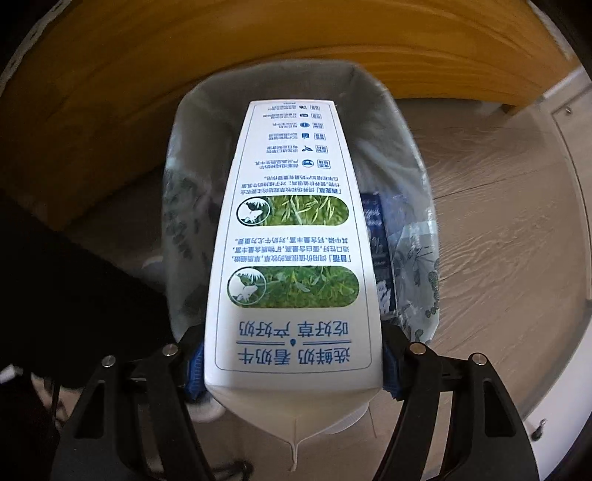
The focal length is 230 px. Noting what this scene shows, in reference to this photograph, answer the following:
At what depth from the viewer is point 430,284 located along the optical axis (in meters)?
0.170

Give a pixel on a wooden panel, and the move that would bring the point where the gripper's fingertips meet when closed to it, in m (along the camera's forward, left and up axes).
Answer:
[221, 55], offset (0.026, 0.072, 0.221)

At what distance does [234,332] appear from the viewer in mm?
83

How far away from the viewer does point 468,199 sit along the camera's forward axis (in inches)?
13.63

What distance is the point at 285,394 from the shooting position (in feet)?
0.234

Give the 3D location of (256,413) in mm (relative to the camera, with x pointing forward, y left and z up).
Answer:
(75, 16, -69)

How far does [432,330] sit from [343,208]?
0.142 meters

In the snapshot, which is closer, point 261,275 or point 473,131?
point 261,275

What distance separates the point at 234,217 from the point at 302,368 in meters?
0.075

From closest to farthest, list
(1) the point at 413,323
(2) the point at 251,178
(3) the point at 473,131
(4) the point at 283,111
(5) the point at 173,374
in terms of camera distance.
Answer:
(5) the point at 173,374 → (2) the point at 251,178 → (4) the point at 283,111 → (1) the point at 413,323 → (3) the point at 473,131

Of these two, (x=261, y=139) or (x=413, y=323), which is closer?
(x=261, y=139)

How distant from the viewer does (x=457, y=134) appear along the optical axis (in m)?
0.356

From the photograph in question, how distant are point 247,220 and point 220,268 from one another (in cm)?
2.7

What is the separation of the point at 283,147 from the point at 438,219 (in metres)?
0.335

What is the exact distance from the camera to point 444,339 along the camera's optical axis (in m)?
0.326

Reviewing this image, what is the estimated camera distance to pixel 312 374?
75 millimetres

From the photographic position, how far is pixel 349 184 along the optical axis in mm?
117

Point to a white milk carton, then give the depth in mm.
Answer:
(292, 236), 104 mm

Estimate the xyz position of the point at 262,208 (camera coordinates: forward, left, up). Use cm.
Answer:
(11.1, 1.6, 1.8)

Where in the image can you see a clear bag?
(418, 184)
